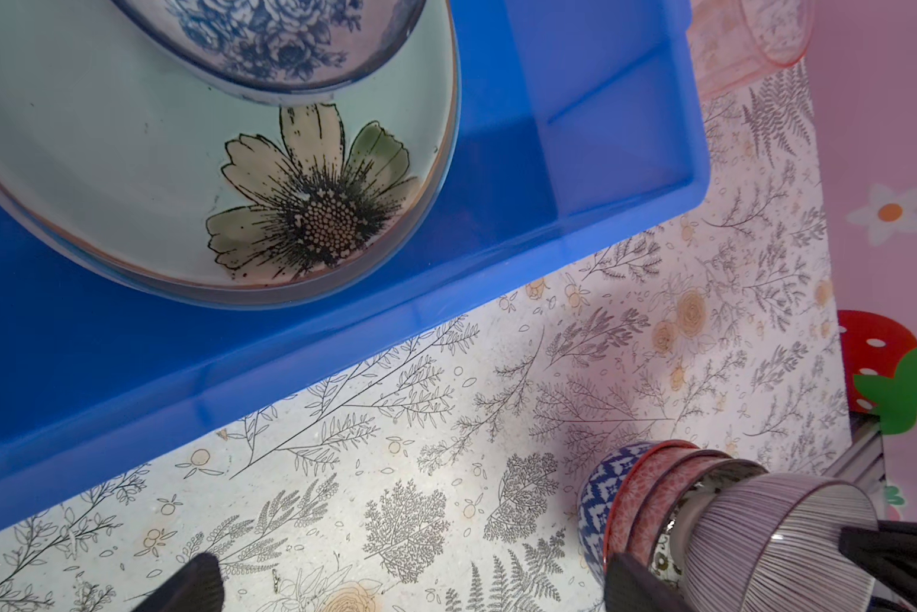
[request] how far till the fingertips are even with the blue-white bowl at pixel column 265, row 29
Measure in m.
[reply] 0.143 metres or so.
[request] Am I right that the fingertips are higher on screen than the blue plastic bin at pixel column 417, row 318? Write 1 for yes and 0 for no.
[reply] 0.
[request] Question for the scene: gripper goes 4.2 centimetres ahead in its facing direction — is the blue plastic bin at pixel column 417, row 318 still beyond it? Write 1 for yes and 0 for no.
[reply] 1
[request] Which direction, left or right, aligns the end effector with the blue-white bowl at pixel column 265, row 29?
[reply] Should be left.
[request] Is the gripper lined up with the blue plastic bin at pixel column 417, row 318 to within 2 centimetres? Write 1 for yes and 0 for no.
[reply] 0
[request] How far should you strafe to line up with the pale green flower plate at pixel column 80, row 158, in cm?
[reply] That's 12.5 centimetres to the left.
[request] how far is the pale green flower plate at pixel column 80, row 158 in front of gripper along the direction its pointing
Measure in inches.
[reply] 4.1 inches.
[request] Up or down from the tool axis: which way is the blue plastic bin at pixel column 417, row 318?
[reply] It's up in the gripper's frame.
